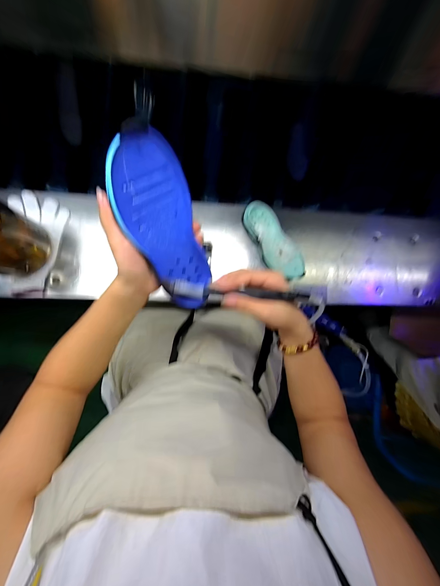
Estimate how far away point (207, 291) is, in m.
0.273
